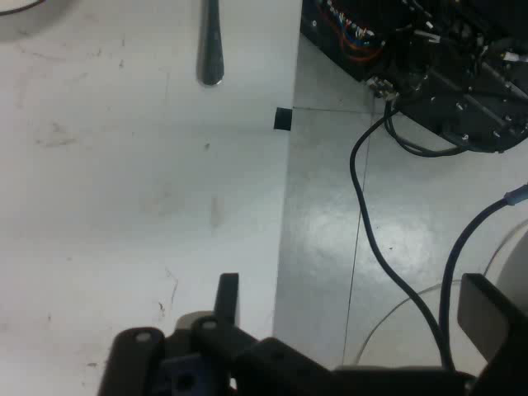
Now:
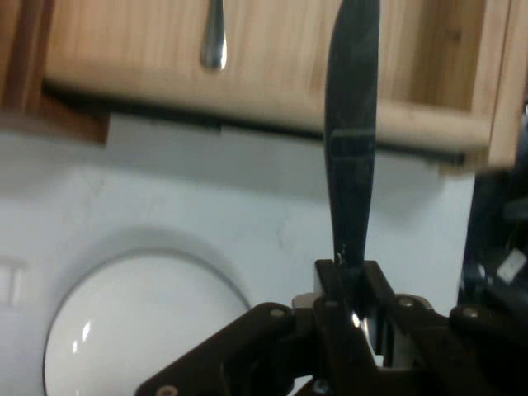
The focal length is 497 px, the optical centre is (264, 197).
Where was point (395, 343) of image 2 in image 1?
out of view
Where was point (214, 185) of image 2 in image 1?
out of view
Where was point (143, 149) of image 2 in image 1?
out of view
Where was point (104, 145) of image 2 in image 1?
out of view
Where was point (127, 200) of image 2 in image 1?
out of view
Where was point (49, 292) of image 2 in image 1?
out of view
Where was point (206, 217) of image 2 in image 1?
out of view
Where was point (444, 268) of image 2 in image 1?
out of view
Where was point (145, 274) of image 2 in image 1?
out of view
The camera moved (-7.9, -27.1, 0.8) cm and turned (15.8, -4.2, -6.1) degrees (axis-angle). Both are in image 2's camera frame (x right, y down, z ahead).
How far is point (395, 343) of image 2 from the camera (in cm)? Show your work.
In image 1: out of view, so can't triangulate
Depth by eye ≈ 12.8 cm
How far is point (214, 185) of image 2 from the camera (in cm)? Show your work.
In image 1: out of view, so can't triangulate
Depth by eye ≈ 44.0 cm
